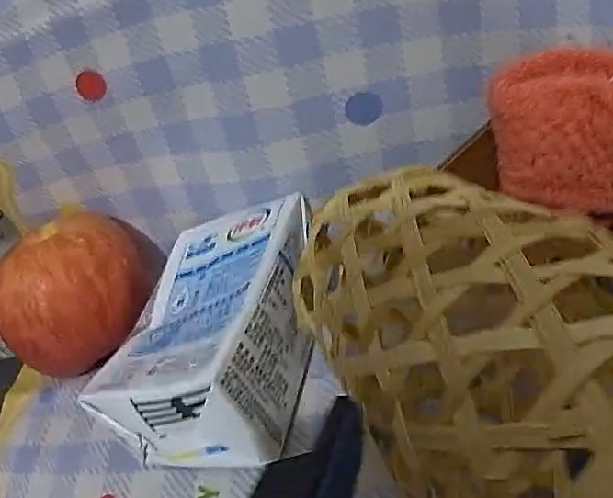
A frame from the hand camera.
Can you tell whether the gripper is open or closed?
No, too little is visible
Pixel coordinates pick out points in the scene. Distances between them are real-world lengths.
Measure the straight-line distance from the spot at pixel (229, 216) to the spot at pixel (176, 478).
4.6 in.
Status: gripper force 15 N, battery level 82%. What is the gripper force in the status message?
The gripper force is 15 N.
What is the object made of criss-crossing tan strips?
A woven basket
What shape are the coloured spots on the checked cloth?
Round
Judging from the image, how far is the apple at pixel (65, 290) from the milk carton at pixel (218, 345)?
4.0 in.
